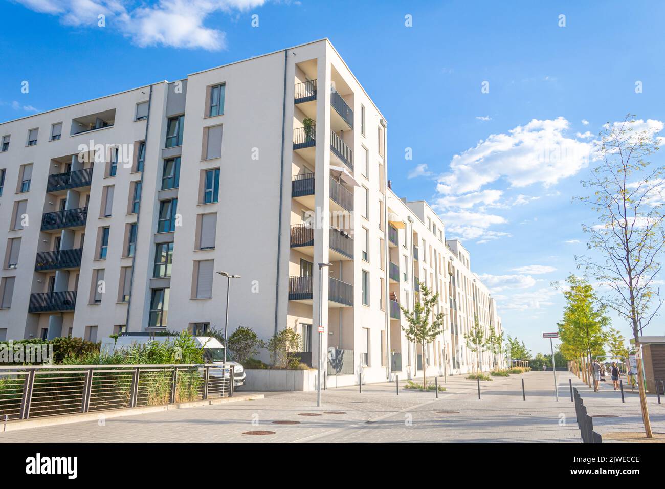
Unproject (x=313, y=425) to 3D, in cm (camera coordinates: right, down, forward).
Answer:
(-44, 410, 1107)

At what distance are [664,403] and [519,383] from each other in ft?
55.4

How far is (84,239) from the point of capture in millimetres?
31578

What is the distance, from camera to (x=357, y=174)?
3130cm

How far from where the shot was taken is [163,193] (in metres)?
29.6

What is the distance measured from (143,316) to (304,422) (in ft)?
62.8

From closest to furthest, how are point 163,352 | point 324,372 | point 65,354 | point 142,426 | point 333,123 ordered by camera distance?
point 142,426
point 163,352
point 65,354
point 324,372
point 333,123

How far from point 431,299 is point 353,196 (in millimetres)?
7914

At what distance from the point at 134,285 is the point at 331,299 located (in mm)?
11777

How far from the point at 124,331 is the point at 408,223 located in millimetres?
26194

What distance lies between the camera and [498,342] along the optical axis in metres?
60.0

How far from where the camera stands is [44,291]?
107 ft

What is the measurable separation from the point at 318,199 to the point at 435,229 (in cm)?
3307

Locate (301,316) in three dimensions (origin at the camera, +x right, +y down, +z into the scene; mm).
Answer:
(-1703, 3890, 26406)

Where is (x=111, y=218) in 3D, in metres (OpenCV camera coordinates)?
(-13.95, -1.67, 30.84)

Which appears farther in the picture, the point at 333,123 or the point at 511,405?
the point at 333,123

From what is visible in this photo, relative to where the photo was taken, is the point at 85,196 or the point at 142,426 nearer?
the point at 142,426

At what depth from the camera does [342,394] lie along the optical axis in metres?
20.8

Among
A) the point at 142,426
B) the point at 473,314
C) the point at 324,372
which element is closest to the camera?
the point at 142,426

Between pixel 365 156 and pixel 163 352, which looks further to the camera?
pixel 365 156

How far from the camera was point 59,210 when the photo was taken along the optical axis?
112 feet

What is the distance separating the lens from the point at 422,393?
75.7 ft

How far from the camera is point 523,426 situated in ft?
36.3
